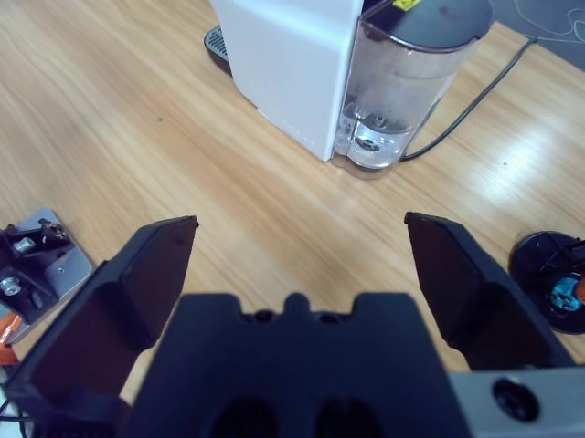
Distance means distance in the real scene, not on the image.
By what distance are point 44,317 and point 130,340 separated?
283 mm

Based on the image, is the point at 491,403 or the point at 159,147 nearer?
the point at 491,403

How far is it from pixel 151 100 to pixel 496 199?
1.532 feet

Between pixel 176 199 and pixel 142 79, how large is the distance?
211mm

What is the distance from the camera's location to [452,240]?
0.085 metres

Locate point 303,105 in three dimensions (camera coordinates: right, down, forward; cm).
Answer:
(0.4, -13.4, 28.7)

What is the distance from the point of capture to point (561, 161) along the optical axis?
1.127ft

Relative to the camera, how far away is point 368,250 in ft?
0.983

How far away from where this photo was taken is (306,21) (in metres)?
0.211

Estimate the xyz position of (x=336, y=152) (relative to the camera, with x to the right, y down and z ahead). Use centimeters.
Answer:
(4.5, -9.4, 32.4)

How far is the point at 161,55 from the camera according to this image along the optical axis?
0.407 meters

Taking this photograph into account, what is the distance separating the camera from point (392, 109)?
0.756 feet

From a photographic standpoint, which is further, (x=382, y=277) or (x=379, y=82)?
(x=382, y=277)

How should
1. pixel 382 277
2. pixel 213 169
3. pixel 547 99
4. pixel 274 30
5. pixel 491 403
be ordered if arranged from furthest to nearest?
pixel 547 99 > pixel 213 169 > pixel 382 277 > pixel 274 30 > pixel 491 403

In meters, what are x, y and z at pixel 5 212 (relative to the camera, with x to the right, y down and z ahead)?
(-0.353, -0.023, 0.313)

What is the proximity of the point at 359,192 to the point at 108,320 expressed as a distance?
29.1 cm

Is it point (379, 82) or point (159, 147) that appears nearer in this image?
point (379, 82)

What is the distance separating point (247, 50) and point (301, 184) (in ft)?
0.512

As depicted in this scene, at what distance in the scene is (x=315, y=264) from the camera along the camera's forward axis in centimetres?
29.4

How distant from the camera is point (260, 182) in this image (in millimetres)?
329

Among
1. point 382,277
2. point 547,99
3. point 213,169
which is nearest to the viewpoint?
point 382,277

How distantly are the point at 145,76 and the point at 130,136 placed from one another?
0.109 m

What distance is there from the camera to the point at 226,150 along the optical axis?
34.6 centimetres
